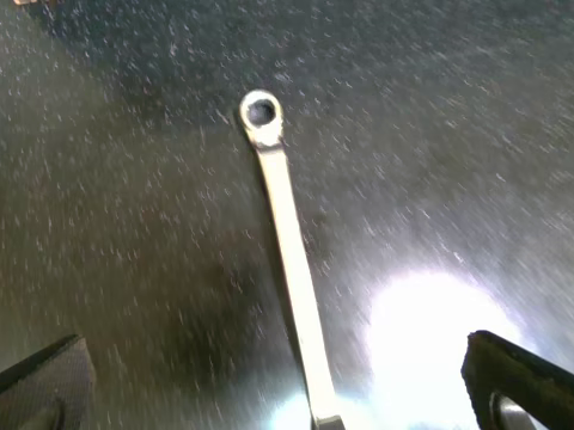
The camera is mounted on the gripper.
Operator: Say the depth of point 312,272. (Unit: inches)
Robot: about 8.0 inches
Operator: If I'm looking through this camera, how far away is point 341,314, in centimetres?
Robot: about 20.1 centimetres
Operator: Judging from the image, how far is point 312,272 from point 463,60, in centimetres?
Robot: about 15.3 centimetres
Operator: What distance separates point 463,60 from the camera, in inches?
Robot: about 9.1 inches
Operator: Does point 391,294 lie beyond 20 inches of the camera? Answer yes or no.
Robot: no
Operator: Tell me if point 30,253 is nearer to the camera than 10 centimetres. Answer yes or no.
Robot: no
